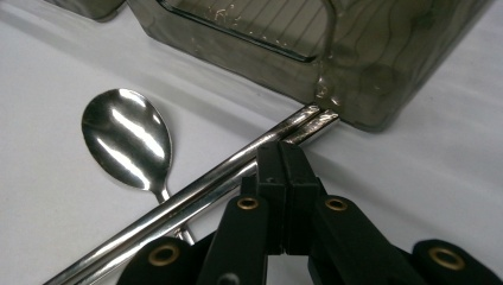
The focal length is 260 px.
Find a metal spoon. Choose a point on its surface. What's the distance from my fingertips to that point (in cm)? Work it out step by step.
Where the fingertips would meet: pixel (271, 157), depth ≈ 11.2 cm
Metal spoon: pixel (125, 130), depth ≈ 12.0 cm
Ahead = object depth - fingertip depth = 12.0 - 11.2 = 0.8 cm
Right of the fingertips ≈ -6.7 cm
Down from the fingertips ≈ -1.2 cm
Straight-line distance = √(ahead² + right² + down²) = √(0.8² + (-6.7)² + (-1.2)²) = 6.9 cm
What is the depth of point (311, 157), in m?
0.115
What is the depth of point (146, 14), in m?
0.135
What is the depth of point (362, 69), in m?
0.087
